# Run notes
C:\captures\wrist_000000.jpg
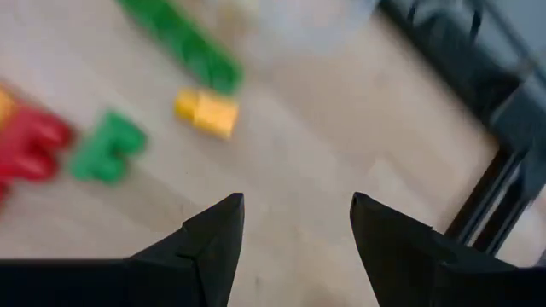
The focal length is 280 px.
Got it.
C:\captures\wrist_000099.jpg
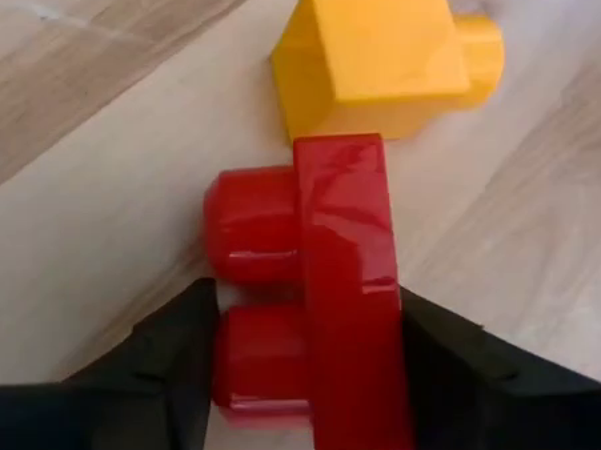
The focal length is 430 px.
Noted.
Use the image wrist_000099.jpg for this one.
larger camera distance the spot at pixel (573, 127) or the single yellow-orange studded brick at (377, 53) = The spot at pixel (573, 127).
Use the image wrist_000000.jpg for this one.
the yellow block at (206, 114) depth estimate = 27.1 centimeters.
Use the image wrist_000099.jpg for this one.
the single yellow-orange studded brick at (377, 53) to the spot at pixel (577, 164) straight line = 10.0 centimeters.
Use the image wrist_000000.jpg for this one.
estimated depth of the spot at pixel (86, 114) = 25.8 centimeters.
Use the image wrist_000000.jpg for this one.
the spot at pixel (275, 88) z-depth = 30.4 centimeters.
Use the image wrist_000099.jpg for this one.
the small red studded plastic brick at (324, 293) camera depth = 8.8 centimeters.
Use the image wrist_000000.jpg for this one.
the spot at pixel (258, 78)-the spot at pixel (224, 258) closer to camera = The spot at pixel (224, 258).
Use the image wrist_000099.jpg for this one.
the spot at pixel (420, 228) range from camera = 13.0 centimeters.
